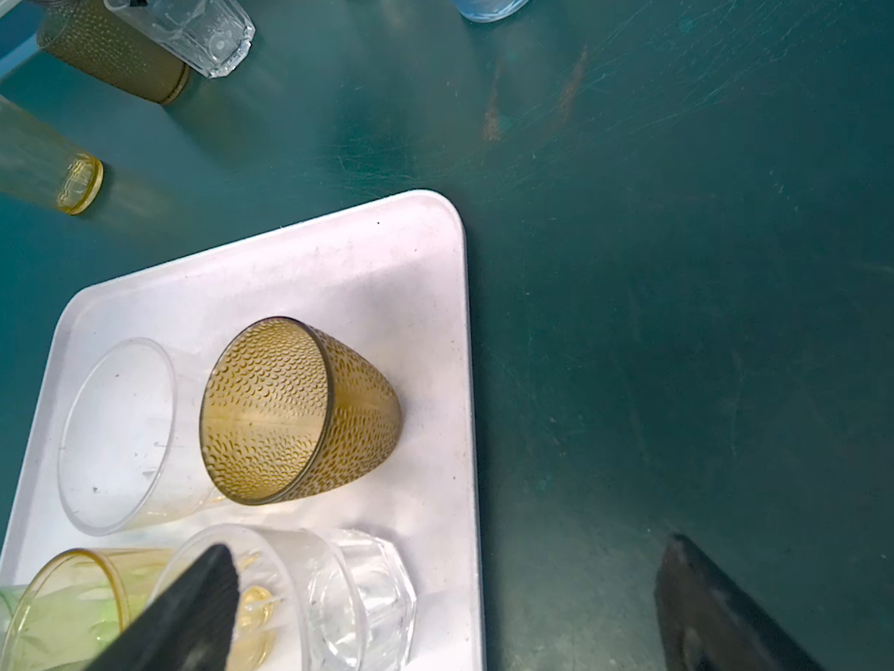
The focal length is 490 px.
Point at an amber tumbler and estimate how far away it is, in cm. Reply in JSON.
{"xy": [298, 406], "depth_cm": 26.8}
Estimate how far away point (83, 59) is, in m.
0.409
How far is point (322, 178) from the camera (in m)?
0.349
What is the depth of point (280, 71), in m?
0.410
